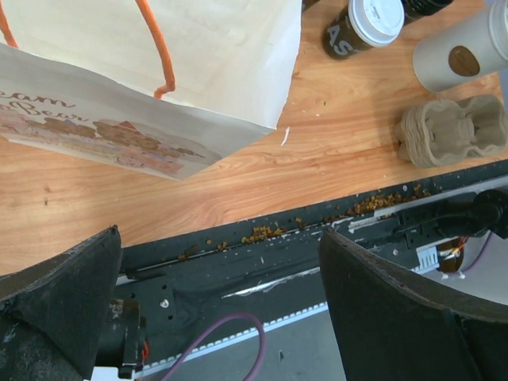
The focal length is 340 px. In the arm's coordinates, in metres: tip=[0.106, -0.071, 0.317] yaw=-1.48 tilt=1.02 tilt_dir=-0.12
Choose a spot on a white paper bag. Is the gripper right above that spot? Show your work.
White paper bag: at (61, 90)
Going straight down, the gripper lands at: (139, 228)
Gap right in the image ≈ -0.075 m
Gap up in the image ≈ 0.087 m
Image right, in the arm's axes = (cos(yaw), sin(yaw)) = (cos(-1.48), sin(-1.48)) = (0.091, -0.996)
Image up, in the arm's axes = (-sin(yaw), cos(yaw)) = (0.996, 0.091)
Move = gap right · image right + gap up · image up = -0.075 · (0.091, -0.996) + 0.087 · (0.996, 0.091) = (0.080, 0.083) m
Target = tip + move = (0.106, -0.071) + (0.080, 0.083) = (0.186, 0.012) m
Distance to move = √(0.080² + 0.083²) = 0.115 m
Lined up (within 0.02 m)? 0.115 ≥ 0.02, so no
